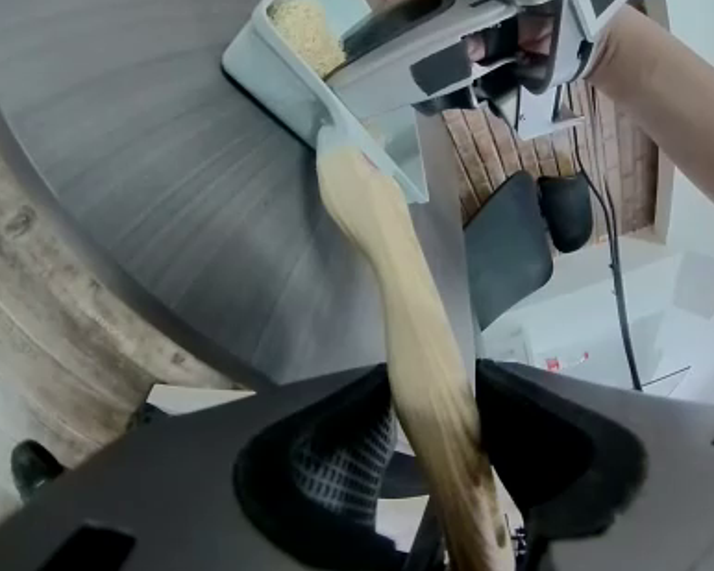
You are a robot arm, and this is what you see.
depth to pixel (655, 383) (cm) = 121.2
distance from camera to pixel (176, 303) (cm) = 8.3
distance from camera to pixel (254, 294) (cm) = 10.8
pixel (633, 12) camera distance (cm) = 6.9
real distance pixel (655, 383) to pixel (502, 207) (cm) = 190.8
